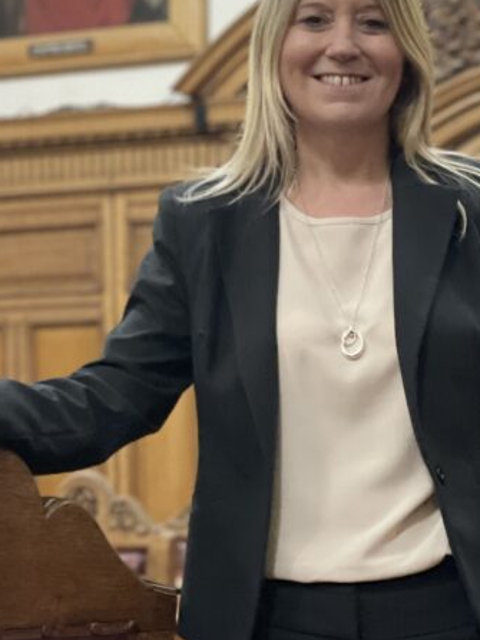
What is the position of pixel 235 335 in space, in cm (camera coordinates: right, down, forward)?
(-1, 2, 240)

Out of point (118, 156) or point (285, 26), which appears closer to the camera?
point (285, 26)

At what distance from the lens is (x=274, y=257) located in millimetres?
2429

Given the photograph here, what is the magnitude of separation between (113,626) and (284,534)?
0.23 m

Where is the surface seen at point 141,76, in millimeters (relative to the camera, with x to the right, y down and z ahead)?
(-453, -1116, 9031)

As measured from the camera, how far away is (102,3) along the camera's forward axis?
30.0 ft

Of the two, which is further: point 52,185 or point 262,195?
point 52,185

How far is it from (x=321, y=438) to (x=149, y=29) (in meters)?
6.84

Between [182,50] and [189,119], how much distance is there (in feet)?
1.20

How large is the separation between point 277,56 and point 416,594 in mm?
683

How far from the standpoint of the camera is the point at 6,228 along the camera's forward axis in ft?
30.2

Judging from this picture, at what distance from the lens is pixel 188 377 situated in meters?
2.59

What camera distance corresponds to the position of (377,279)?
7.89 ft

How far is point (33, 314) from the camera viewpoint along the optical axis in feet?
30.0

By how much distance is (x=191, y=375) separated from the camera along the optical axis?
2.58 meters

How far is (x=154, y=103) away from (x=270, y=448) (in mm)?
6742

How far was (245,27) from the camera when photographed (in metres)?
8.55

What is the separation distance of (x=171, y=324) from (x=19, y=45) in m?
6.92

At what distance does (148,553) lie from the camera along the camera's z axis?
6293mm

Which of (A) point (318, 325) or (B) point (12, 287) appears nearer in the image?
(A) point (318, 325)

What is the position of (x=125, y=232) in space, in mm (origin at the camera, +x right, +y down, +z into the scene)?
(-522, -397, 8947)
